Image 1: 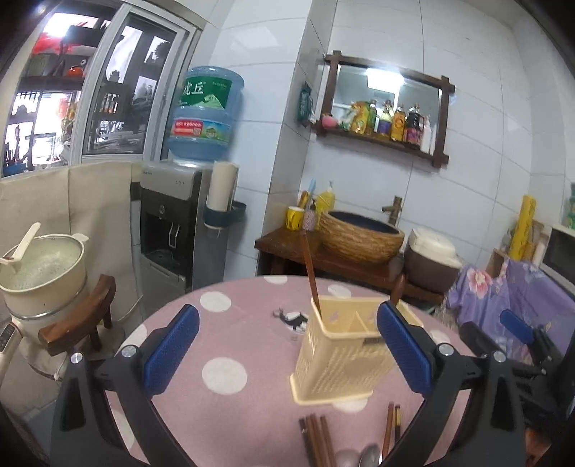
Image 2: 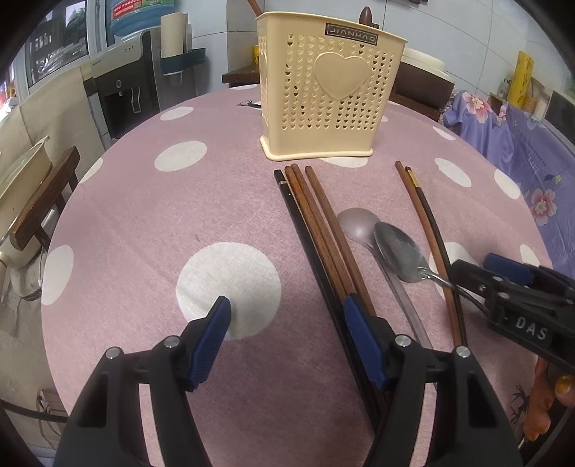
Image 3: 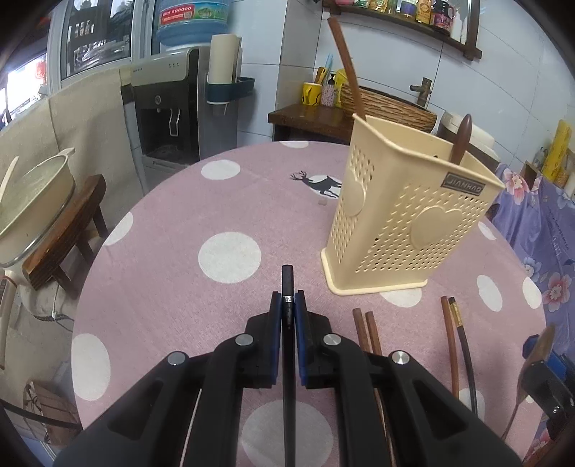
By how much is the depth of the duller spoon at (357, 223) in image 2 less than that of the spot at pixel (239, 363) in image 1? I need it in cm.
13.6
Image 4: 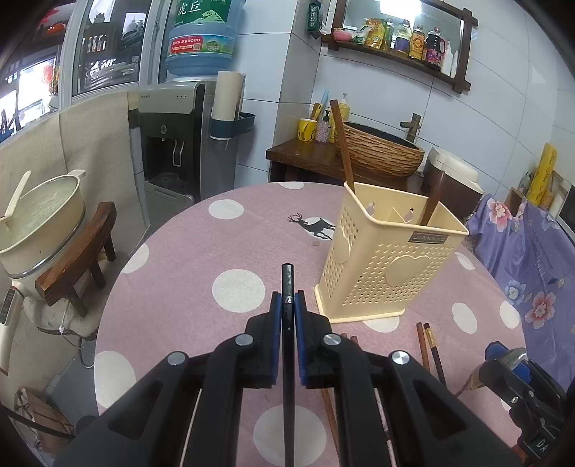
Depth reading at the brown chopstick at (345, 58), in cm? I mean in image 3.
11.0
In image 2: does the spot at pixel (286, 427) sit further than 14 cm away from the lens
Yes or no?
no
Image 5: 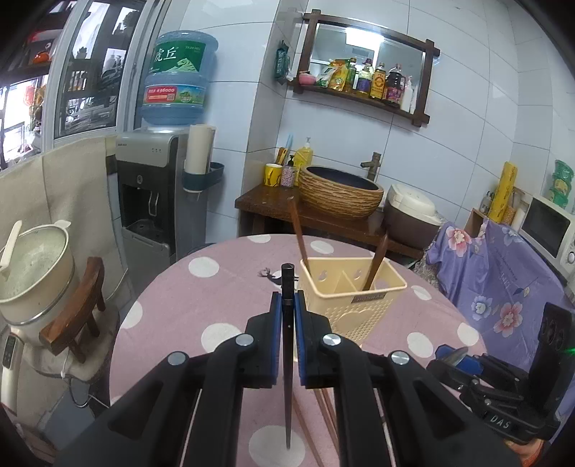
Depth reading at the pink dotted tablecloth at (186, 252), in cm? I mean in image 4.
30.9
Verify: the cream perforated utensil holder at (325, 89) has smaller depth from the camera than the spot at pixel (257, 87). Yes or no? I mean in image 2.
yes
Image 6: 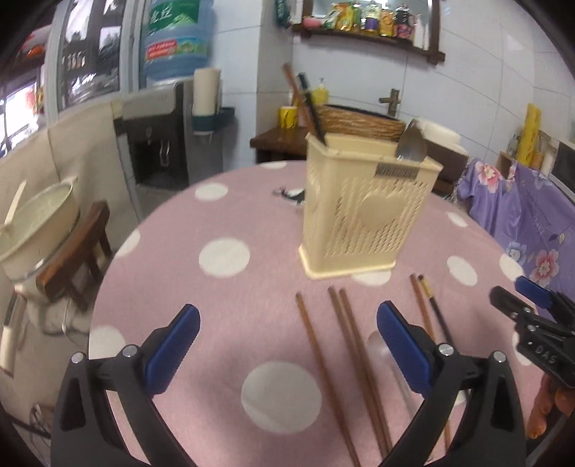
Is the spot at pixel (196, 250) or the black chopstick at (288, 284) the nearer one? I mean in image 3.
black chopstick at (288, 284)
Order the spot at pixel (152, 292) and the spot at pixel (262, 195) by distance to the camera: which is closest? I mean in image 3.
spot at pixel (152, 292)
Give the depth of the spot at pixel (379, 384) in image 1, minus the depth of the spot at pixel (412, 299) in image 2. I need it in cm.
16.5
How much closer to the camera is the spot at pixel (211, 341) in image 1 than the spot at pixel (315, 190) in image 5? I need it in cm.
48.7
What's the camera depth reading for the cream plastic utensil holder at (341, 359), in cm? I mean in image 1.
21.7
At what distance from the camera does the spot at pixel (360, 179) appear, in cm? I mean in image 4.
69.5
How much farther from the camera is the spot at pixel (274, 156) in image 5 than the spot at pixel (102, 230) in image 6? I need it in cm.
85.3
